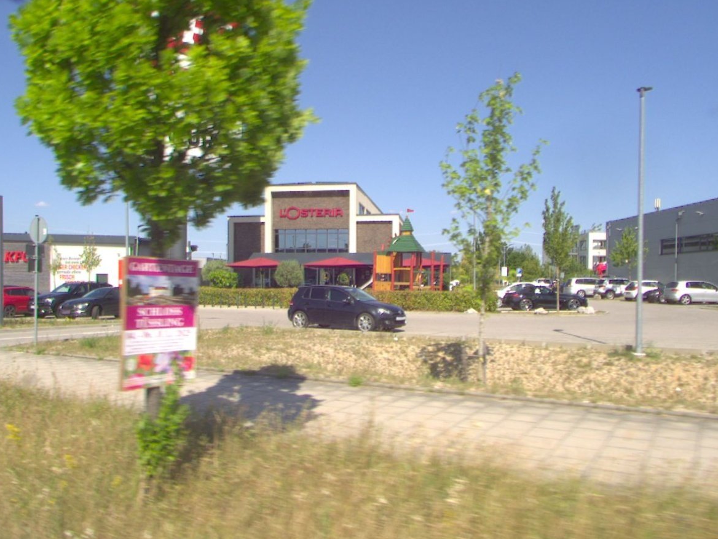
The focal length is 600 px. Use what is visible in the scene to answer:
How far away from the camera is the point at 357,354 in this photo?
1531 cm

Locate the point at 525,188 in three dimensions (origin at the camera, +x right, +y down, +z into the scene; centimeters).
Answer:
(336, -157, 1246)

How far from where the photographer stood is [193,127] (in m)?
3.64

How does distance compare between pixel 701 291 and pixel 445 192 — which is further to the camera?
pixel 701 291

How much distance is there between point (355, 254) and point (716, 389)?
35.5 metres

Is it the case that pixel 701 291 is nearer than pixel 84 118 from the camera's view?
No

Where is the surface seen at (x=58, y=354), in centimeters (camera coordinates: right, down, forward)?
(-611, 165, 1194)

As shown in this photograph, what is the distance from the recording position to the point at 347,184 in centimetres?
5108

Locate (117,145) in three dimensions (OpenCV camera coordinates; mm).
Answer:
(-1434, -707, 3539)

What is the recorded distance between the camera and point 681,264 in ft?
152

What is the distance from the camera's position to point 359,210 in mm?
52679

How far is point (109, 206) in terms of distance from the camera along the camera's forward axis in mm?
3882

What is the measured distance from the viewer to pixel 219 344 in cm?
1423

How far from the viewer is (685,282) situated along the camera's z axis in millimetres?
38589

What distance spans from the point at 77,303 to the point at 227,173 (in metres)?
25.0

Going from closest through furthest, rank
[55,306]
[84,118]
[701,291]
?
1. [84,118]
2. [55,306]
3. [701,291]

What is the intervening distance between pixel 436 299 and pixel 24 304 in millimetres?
21495

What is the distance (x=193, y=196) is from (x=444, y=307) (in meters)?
27.9

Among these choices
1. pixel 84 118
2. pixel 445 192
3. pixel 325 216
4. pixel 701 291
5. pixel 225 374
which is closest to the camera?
pixel 84 118

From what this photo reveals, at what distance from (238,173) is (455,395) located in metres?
4.60

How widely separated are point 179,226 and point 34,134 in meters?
1.05

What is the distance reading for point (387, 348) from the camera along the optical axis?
15.8 metres

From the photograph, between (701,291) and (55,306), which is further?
(701,291)
